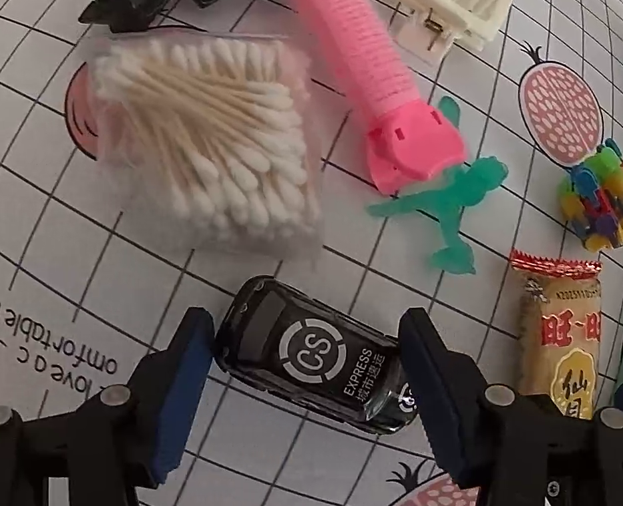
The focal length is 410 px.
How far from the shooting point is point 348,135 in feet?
0.51

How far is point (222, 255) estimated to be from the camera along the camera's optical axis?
0.459 feet

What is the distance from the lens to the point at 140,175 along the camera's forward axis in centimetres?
11.2

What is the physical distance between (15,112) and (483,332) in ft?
0.70

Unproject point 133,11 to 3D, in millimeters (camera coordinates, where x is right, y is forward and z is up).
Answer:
(-66, 122, 88)

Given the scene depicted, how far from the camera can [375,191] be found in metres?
0.15

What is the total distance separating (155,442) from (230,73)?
0.360 feet

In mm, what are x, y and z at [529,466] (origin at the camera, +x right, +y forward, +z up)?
(38, 58, -38)

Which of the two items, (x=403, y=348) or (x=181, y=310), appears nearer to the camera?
(x=403, y=348)

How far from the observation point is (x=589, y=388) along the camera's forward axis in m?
0.13

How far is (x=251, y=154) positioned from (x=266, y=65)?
0.04 m

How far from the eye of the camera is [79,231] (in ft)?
0.43

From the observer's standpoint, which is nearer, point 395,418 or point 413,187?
point 395,418

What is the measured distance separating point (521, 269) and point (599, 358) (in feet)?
0.27

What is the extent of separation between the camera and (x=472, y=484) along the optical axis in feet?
0.21

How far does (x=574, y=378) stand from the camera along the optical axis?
0.437 feet

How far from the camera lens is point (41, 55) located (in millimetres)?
132

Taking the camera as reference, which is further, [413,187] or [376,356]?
[413,187]

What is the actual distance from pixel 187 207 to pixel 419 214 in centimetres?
8.9

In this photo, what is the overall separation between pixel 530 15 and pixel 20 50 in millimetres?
271

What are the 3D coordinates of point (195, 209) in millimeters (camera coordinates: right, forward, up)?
(-32, 111, 12)
